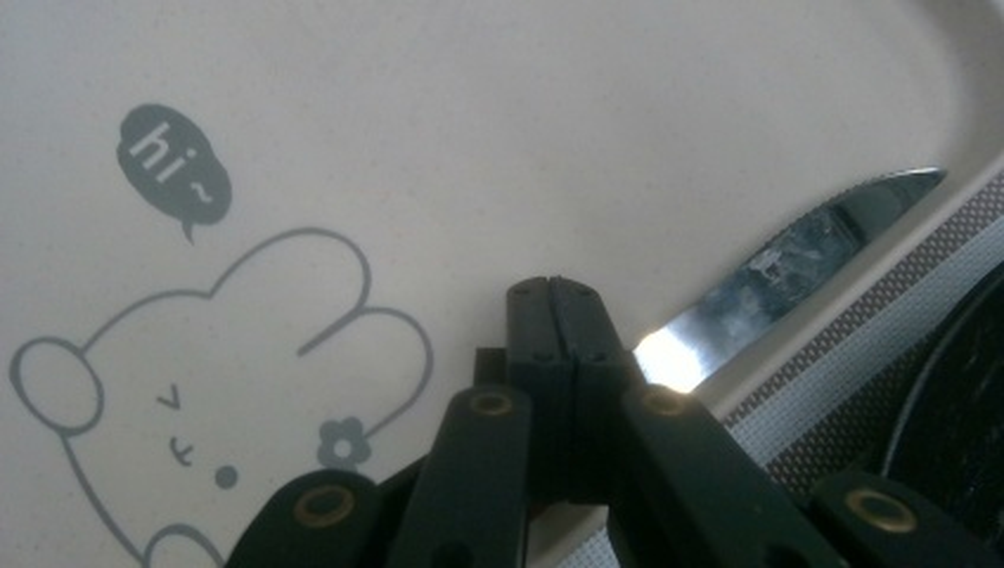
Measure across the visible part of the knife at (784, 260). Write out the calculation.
True size ≈ 1.4 cm
Edge pixels: (770, 242), (811, 295)
Size in the image = sqrt((811 - 770)^2 + (295 - 242)^2) = 67 px
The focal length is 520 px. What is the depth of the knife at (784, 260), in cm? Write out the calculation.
Distance = focal length * true size / size in the image = 520 * 1.4 / 67 = 10.9 cm
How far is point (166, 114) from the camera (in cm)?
11.3
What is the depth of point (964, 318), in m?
0.10
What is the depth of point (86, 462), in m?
0.10
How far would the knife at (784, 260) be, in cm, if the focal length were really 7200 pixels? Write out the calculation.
Distance = focal length * true size / size in the image = 7200 * 1.4 / 67 = 150.4 cm
